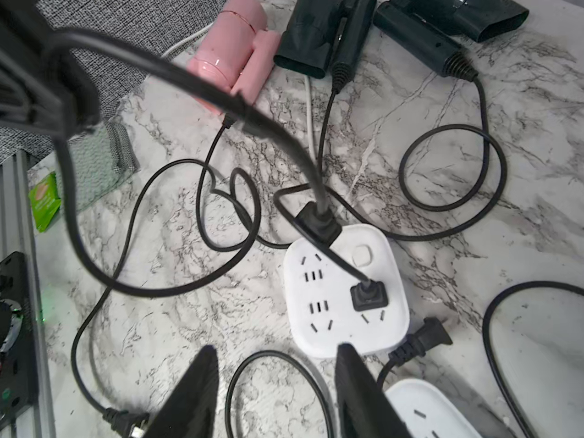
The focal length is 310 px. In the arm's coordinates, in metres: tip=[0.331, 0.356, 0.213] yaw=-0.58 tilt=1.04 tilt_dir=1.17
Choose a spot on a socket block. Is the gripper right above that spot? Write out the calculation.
Socket block: at (344, 318)
Spot straight below the gripper: (345, 383)
Offset right in the image ≈ 0.006 m
Offset up in the image ≈ 0.042 m
Image right, in the arm's axes = (cos(yaw), sin(yaw)) = (cos(-0.58), sin(-0.58)) = (0.836, -0.548)
Image up, in the arm's axes = (-sin(yaw), cos(yaw)) = (0.548, 0.836)
Move = offset right × image right + offset up × image up = 0.006 × (0.836, -0.548) + 0.042 × (0.548, 0.836) = (0.028, 0.032) m
Target = tip + move = (0.331, 0.356) + (0.028, 0.032) = (0.359, 0.388) m
Length of the move = √(0.028² + 0.032²) = 0.043 m
Lined up (within 0.02 m)? 0.043 ≥ 0.02, so no
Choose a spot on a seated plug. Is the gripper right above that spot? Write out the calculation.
Seated plug: at (368, 294)
Spot straight below the gripper: (345, 383)
Offset right in the image ≈ 0.028 m
Offset up in the image ≈ 0.056 m
Image right, in the arm's axes = (cos(yaw), sin(yaw)) = (cos(-0.58), sin(-0.58)) = (0.836, -0.548)
Image up, in the arm's axes = (-sin(yaw), cos(yaw)) = (0.548, 0.836)
Move = offset right × image right + offset up × image up = 0.028 × (0.836, -0.548) + 0.056 × (0.548, 0.836) = (0.054, 0.031) m
Target = tip + move = (0.331, 0.356) + (0.054, 0.031) = (0.385, 0.387) m
Length of the move = √(0.054² + 0.031²) = 0.062 m
Lined up (within 0.02 m)? 0.062 ≥ 0.02, so no
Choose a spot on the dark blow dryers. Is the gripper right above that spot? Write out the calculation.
Dark blow dryers: at (320, 3)
Spot straight below the gripper: (345, 383)
Offset right in the image ≈ 0.016 m (measured parallel to the ground, though from here the point appears left of the landing spot)
Offset up in the image ≈ 0.387 m
Image right, in the arm's axes = (cos(yaw), sin(yaw)) = (cos(-0.58), sin(-0.58)) = (0.836, -0.548)
Image up, in the arm's axes = (-sin(yaw), cos(yaw)) = (0.548, 0.836)
Move = offset right × image right + offset up × image up = 0.016 × (0.836, -0.548) + 0.387 × (0.548, 0.836) = (0.225, 0.315) m
Target = tip + move = (0.331, 0.356) + (0.225, 0.315) = (0.556, 0.671) m
Length of the move = √(0.225² + 0.315²) = 0.387 m
Lined up (within 0.02 m)? 0.387 ≥ 0.02, so no
